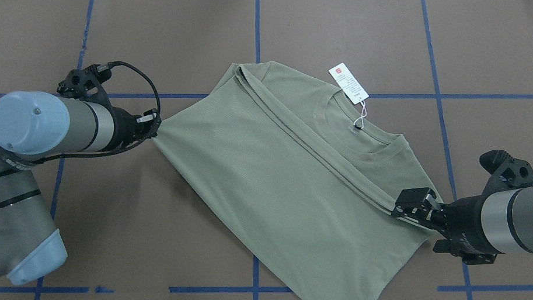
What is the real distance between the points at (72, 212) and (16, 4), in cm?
54.5
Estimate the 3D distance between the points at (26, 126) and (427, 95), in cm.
76.8
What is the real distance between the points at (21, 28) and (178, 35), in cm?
36.6
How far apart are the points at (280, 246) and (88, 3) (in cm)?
73.0
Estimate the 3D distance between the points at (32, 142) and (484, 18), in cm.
98.8
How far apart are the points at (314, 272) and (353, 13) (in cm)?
60.6
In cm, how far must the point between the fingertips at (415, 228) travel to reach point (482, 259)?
10.9
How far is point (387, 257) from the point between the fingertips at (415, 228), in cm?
11.7
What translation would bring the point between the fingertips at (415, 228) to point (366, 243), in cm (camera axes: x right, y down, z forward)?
-5.5, 4.9, 10.4
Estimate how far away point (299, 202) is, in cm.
80.9
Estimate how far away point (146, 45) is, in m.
0.939
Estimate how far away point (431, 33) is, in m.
0.965
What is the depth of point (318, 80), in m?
0.906
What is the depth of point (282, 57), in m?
0.936
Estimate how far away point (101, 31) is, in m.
0.949
